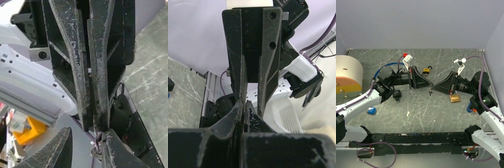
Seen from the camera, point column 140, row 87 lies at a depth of 70 centimeters.
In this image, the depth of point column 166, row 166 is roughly 52 centimeters.
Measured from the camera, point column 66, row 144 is 12 centimeters away.
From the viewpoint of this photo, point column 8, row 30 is 37 centimeters away.
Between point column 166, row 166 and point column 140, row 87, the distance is 23 centimeters.
